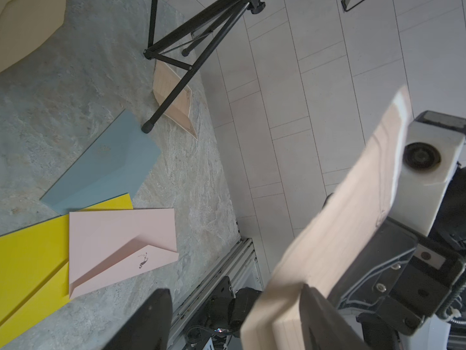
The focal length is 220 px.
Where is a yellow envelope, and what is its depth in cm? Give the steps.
Location: (9, 274)
Endpoints: (4, 235), (35, 324)
Size in the image = sqrt((35 - 4)^2 + (324 - 235)^2) = 94 px
Real size: about 10.9 cm
Depth = focal length * real size / size in the image = 220 * 10.9 / 94 = 25.5 cm
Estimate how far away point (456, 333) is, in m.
0.571
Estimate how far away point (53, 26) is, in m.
0.341
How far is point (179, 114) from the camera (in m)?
0.575
